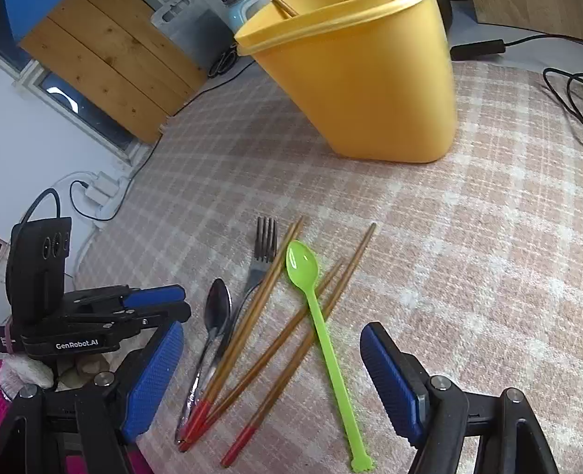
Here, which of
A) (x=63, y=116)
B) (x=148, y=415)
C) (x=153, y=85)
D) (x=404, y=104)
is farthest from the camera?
(x=153, y=85)

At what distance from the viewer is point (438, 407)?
6.3cm

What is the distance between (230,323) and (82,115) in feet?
1.968

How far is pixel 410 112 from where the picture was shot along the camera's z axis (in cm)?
16.4

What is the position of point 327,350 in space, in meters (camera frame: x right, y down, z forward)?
(0.025, 0.074, 0.177)

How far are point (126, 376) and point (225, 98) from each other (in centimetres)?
51.7

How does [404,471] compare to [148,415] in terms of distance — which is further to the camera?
[404,471]

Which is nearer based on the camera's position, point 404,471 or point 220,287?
point 404,471

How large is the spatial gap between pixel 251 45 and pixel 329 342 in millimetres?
201

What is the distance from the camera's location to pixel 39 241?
147 millimetres

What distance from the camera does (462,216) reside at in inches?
6.88

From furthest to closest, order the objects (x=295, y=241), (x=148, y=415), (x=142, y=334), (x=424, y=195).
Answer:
(x=142, y=334) → (x=295, y=241) → (x=424, y=195) → (x=148, y=415)

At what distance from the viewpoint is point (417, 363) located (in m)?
0.084

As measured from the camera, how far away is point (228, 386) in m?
0.205

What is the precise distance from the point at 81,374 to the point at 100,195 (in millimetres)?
439

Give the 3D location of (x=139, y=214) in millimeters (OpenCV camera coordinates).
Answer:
(-259, -41, 442)

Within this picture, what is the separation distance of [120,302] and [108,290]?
28mm

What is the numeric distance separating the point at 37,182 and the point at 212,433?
599 mm

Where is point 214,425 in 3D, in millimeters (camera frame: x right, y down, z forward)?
(-60, 155, 193)

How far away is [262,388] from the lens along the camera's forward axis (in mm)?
191

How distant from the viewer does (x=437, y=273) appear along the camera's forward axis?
16.8 cm

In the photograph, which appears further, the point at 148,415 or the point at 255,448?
the point at 255,448

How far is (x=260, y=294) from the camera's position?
0.753ft
